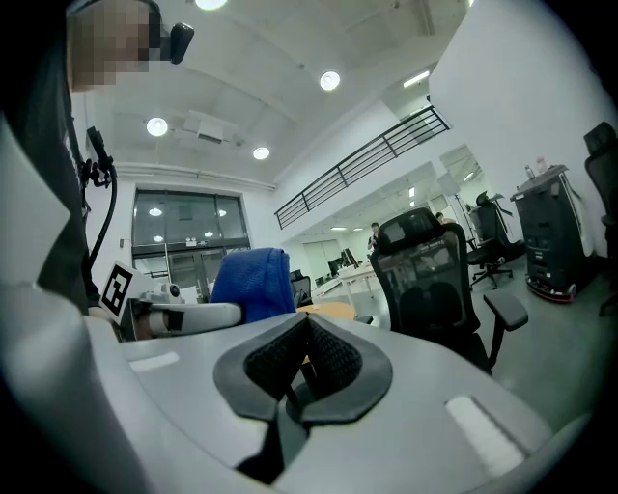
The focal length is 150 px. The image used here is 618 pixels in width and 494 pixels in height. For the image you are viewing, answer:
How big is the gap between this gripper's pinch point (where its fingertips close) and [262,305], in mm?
53

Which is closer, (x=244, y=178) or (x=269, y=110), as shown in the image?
(x=269, y=110)

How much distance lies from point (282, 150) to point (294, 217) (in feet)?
7.758

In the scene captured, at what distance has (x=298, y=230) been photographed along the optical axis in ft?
16.732

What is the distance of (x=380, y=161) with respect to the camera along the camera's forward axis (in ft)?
10.624

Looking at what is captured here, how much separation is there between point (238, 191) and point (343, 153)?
12.574ft

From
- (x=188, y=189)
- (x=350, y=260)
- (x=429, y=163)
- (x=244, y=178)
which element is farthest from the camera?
(x=350, y=260)

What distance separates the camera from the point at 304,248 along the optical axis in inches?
252.92

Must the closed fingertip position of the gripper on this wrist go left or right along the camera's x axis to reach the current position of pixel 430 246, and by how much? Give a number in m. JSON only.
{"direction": "right", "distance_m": 0.613}

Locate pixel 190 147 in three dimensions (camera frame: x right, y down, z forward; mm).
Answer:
(-3244, -2562, 2907)

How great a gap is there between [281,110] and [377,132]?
8.611 ft

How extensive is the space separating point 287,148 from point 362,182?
9.139 feet

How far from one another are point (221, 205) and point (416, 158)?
19.525ft

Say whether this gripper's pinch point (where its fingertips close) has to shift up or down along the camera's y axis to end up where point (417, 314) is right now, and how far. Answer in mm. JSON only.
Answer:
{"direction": "down", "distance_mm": 326}

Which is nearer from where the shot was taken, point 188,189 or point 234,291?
point 234,291

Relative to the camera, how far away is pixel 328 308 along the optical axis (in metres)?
1.162

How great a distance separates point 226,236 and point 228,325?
16.565ft

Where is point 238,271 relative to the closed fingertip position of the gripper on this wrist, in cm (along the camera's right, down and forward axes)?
(-6.9, -2.0, 4.0)

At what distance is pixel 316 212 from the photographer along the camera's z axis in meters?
4.583

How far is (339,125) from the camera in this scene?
381.2cm

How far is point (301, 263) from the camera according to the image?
5.942 meters

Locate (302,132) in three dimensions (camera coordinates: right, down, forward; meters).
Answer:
(-0.207, -3.377, 3.938)

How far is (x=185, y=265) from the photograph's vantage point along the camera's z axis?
3.259 metres

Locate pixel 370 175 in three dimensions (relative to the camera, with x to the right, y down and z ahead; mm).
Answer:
(1557, -1678, 3383)

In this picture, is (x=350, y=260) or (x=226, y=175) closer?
(x=226, y=175)

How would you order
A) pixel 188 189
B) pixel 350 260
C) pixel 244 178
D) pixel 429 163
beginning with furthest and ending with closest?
1. pixel 350 260
2. pixel 244 178
3. pixel 188 189
4. pixel 429 163

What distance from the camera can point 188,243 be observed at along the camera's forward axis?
11.314 ft
